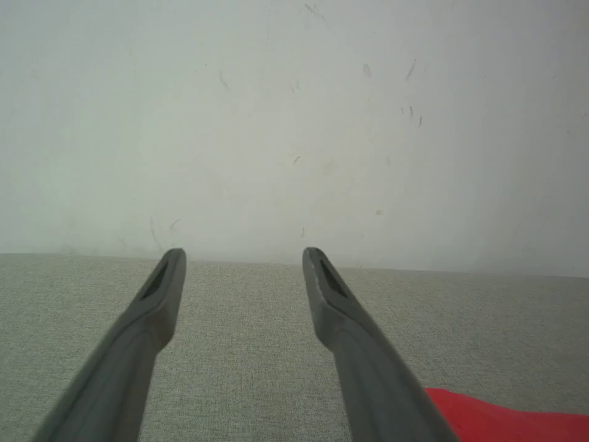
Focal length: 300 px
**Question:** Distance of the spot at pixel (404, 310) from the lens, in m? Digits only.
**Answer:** 0.356

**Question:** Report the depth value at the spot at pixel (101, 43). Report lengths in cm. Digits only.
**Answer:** 38.0

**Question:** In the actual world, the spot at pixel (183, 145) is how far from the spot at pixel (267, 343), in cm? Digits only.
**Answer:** 32.7

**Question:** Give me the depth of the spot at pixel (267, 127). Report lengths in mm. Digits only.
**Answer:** 462

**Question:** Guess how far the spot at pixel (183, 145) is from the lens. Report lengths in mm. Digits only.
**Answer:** 457

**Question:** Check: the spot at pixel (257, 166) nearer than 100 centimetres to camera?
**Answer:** Yep

